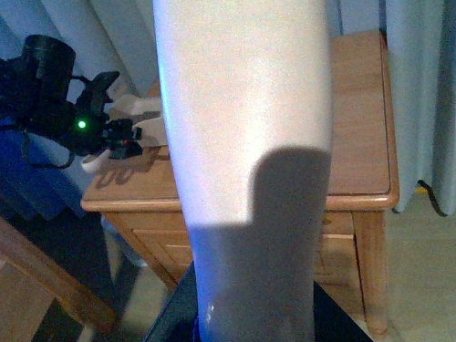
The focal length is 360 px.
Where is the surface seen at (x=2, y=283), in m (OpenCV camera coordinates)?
(-0.446, 0.223, 0.685)

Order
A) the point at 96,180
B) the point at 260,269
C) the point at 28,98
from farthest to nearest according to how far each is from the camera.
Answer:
the point at 96,180
the point at 28,98
the point at 260,269

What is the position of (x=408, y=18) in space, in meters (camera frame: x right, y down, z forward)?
(0.292, -0.246, 0.604)

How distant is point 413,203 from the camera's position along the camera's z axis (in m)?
0.929

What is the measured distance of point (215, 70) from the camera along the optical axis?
0.227ft

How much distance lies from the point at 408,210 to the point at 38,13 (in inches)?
37.44

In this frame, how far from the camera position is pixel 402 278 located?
2.637 feet

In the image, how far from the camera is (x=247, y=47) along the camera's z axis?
0.068m

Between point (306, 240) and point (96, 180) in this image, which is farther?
point (96, 180)

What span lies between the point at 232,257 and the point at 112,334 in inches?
39.73

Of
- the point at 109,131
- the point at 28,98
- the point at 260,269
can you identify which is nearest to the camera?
the point at 260,269

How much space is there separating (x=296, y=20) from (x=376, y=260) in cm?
52.7

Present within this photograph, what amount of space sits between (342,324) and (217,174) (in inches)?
1.64

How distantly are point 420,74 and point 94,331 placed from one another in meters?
0.987

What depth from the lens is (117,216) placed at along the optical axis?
1.980 ft

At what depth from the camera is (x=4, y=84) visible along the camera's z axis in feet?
1.162

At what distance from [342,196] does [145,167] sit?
327 mm

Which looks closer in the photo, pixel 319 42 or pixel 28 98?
pixel 319 42

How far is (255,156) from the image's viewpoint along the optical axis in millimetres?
67

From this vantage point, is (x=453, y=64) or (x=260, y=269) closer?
(x=260, y=269)

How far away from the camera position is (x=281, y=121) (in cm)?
6.8

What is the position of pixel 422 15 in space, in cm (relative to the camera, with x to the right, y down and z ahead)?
(32.4, -25.9, 62.4)

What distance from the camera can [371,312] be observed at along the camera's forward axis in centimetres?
64.9
